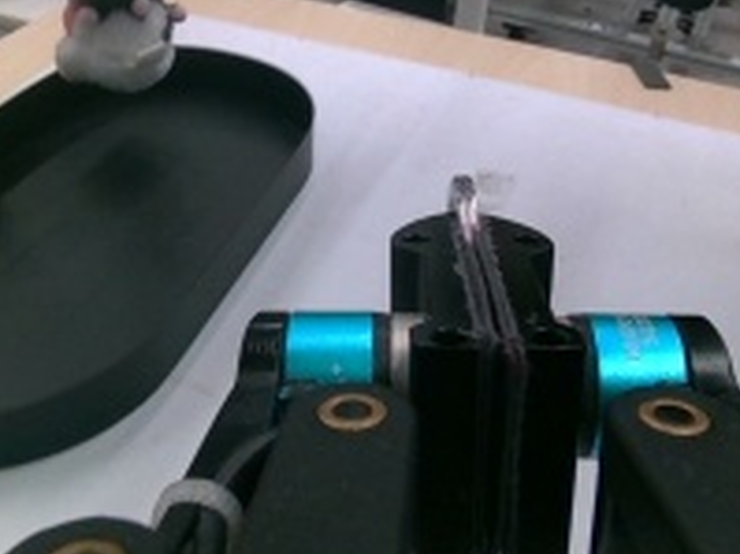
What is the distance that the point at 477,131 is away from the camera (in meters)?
0.491

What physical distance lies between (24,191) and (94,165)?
0.132 ft

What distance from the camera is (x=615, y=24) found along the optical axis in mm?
2349

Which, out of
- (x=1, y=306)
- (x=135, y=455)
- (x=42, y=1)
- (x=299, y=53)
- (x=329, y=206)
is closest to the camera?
(x=135, y=455)

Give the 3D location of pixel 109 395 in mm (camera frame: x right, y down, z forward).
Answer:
(-93, 42, 293)

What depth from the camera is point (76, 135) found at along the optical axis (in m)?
0.451

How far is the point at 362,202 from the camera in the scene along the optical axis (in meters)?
0.425

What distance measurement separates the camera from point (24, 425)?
0.276m

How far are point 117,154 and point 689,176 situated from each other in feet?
1.082

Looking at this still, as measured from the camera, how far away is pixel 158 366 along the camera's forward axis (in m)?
0.310

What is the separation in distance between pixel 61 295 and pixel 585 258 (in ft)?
0.814

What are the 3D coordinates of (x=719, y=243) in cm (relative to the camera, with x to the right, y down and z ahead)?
(18.5, -1.8, 42.2)

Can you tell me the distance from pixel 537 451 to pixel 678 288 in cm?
33.8

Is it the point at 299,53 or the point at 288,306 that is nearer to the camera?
the point at 288,306

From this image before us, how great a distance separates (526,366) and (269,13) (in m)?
0.617

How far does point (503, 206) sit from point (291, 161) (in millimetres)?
117

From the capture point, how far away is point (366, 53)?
0.566 m

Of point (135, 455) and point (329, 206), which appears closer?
point (135, 455)

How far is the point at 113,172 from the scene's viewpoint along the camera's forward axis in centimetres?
42.7

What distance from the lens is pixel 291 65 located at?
21.47 inches

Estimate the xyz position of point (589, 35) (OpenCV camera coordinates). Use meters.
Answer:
(0.624, -0.688, 2.252)

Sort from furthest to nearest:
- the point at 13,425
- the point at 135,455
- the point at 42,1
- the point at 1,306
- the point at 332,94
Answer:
1. the point at 42,1
2. the point at 332,94
3. the point at 1,306
4. the point at 135,455
5. the point at 13,425
